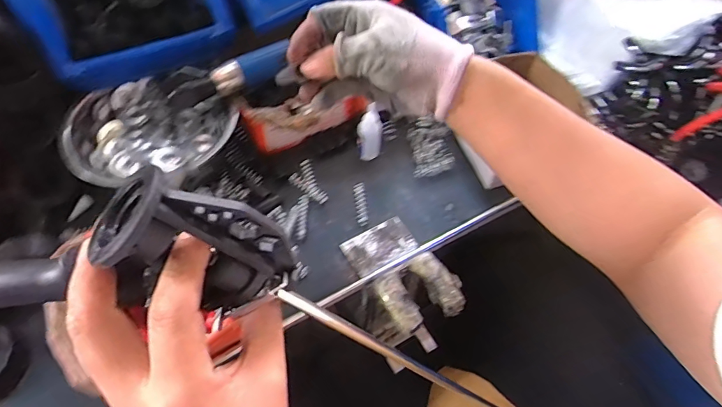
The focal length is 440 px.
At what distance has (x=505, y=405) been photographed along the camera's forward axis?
0.572 m

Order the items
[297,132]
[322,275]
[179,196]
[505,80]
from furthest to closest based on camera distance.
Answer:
[297,132]
[322,275]
[505,80]
[179,196]

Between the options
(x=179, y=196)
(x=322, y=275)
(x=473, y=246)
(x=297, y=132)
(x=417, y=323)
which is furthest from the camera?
(x=473, y=246)

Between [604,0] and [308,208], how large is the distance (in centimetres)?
45.4

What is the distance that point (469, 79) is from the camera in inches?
13.02

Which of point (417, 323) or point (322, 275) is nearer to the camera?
point (417, 323)

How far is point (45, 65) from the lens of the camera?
1.516ft

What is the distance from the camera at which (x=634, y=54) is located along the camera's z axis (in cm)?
49.7

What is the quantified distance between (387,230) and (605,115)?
0.983 feet

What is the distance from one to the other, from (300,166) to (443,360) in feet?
1.157

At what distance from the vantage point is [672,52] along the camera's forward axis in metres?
0.476

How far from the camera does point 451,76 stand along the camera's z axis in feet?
1.076

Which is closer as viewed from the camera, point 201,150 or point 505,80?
point 505,80

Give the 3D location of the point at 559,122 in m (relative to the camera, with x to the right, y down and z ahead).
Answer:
(0.151, -0.061, 0.337)

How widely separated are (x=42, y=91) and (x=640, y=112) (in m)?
0.667

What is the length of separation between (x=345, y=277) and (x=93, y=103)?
354 millimetres

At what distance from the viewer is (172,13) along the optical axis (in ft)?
1.803

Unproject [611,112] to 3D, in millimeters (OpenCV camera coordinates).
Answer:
(310, -113, 550)

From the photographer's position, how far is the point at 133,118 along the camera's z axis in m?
0.538

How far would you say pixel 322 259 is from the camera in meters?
0.497

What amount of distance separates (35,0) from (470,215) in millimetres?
518

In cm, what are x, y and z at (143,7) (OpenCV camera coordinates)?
(-26.4, -23.8, 53.9)

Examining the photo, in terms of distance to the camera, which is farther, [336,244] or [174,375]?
[336,244]
